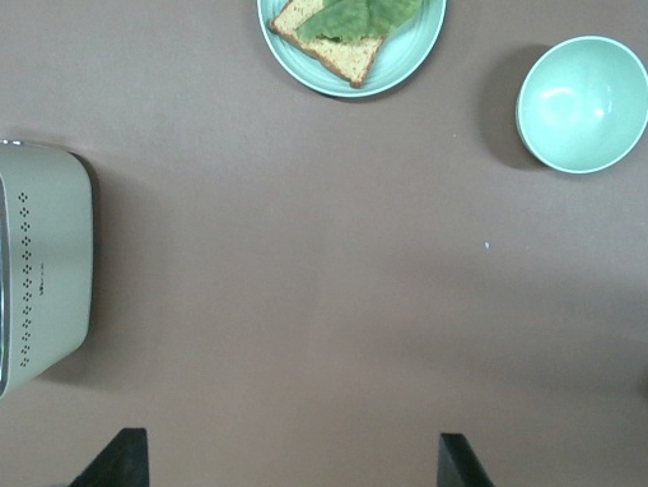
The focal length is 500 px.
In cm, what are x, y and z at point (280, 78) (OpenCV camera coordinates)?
(-4.9, -18.6, 57.1)

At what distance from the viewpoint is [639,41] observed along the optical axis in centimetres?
55.5

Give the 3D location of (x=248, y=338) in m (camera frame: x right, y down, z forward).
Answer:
(-0.094, 0.119, 0.611)

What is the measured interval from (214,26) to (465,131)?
1.008ft

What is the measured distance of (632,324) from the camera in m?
0.594

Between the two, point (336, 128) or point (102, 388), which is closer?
point (336, 128)

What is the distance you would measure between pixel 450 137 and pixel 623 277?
27.0 cm

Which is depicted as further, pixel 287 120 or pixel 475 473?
pixel 287 120

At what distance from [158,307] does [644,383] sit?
61.5 cm

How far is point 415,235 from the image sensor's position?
0.589m

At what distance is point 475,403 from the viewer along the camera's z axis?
2.012 feet

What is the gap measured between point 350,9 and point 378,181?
0.600 ft

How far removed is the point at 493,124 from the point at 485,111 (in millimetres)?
17

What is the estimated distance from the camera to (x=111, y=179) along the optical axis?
1.940 feet

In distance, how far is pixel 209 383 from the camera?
2.036 ft

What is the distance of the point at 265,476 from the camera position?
635 millimetres

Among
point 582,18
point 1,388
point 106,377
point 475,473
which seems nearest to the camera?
point 475,473

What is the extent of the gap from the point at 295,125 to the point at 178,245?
0.657 feet

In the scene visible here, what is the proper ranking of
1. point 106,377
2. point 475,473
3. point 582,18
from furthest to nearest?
point 106,377 → point 582,18 → point 475,473

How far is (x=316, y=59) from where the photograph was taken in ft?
1.838

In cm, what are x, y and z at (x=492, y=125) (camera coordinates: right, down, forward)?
(19.2, -13.4, 57.0)

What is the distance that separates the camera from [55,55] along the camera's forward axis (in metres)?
0.575
